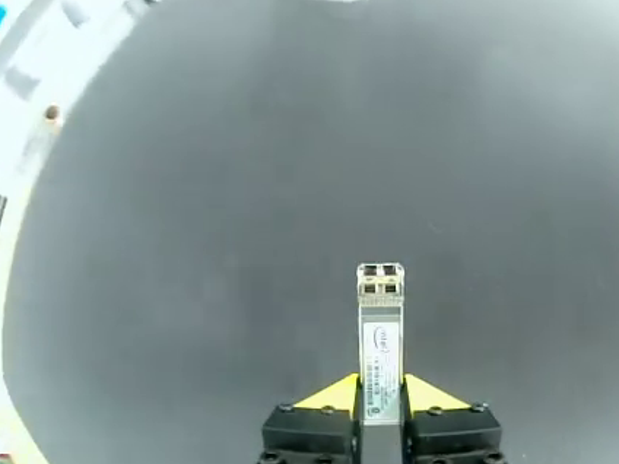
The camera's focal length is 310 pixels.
If you measured from the camera, would the spot at pixel [378, 120] or the optical module near [381, 321] be closer? Answer: the optical module near [381, 321]
If you measured from the camera, would the spot at pixel [286, 261] or the spot at pixel [479, 419] be closer? Answer: the spot at pixel [479, 419]
If you measured from the camera, would the spot at pixel [335, 342] or the spot at pixel [194, 196] be closer? Answer: the spot at pixel [335, 342]
If you measured from the camera, would the spot at pixel [571, 331] or the spot at pixel [412, 114] be closer? Answer: the spot at pixel [571, 331]
Distance between the optical module near [381, 321] and the spot at pixel [286, 261] please
Measure in inches. Round it. Don't use digits. Answer: three inches
